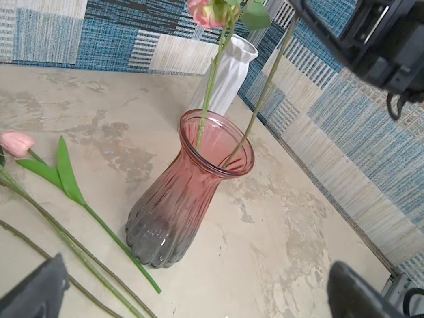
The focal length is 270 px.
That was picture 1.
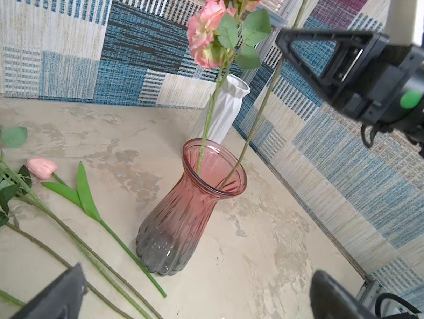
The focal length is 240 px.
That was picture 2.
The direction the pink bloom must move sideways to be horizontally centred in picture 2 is right.
